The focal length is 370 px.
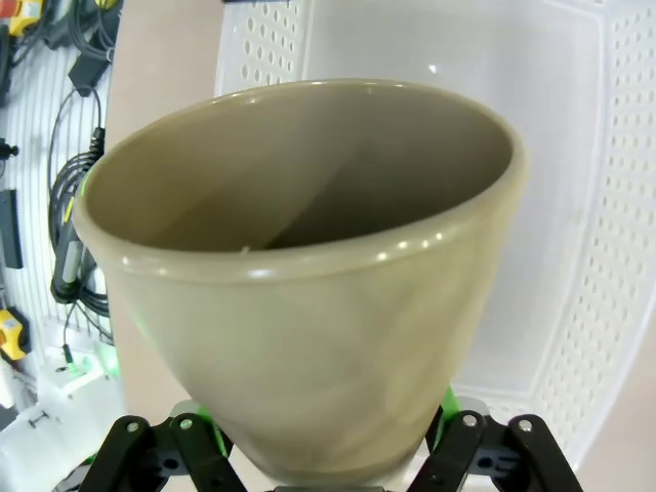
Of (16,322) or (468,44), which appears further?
(16,322)

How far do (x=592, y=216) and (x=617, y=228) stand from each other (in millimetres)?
21

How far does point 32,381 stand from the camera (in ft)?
2.032

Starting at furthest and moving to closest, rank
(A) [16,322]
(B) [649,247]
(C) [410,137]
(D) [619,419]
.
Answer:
1. (A) [16,322]
2. (D) [619,419]
3. (B) [649,247]
4. (C) [410,137]

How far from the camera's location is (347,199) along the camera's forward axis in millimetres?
114

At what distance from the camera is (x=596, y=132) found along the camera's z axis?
0.176 metres

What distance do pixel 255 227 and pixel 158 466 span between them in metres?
0.079

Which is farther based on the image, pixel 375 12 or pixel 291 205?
pixel 375 12

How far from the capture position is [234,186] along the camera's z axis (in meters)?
0.106

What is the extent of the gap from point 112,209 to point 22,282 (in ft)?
2.372

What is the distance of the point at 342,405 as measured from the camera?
6.5 centimetres

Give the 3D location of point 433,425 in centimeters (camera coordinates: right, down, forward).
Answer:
(3.2, 5.2, 10.6)

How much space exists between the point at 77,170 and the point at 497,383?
538 mm

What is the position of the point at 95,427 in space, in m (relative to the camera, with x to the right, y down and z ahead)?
(-0.350, 0.251, 0.436)

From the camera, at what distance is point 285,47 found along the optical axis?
0.181 metres

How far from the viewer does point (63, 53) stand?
40.9 cm

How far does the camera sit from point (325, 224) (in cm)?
11.9

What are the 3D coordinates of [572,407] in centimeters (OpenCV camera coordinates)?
(17.5, 10.8, 21.5)

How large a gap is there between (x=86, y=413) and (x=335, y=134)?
554mm

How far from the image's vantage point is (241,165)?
0.104 meters

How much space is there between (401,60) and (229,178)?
5.90 inches

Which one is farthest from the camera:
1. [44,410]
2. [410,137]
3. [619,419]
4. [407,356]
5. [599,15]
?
[44,410]
